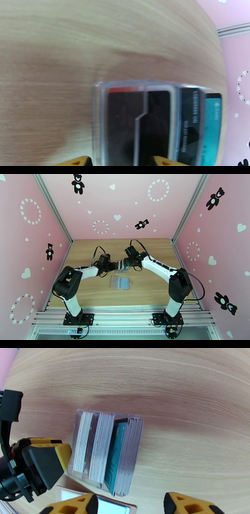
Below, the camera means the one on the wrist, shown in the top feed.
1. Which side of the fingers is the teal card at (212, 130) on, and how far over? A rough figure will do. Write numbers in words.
Four inches to the right.
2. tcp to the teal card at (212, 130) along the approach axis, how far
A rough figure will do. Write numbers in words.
One inch.
